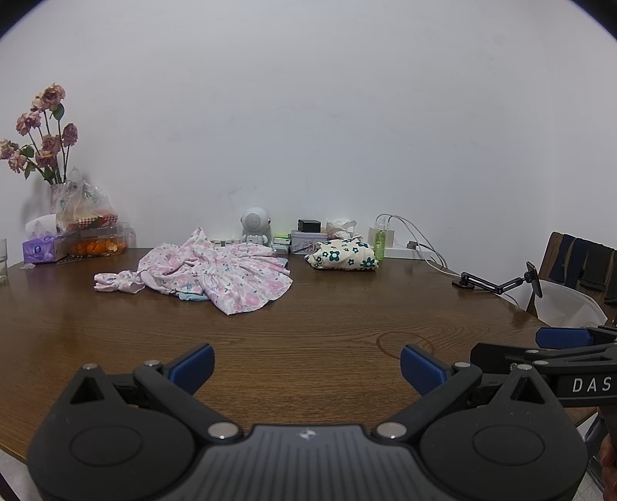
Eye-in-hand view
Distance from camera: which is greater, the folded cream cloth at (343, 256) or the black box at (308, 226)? The black box.
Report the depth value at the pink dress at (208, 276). About 18.7 in from the camera.
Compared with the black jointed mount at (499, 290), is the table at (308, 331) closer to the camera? yes
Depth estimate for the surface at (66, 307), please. The surface at (66, 307) sits about 14.4 in away.
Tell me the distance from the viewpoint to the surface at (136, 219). Estimated at 32.1 in.
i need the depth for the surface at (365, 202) 34.5 in.
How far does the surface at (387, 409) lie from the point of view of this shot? I'd estimate 9.3 in.
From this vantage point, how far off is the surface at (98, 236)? Estimated at 26.8 in.
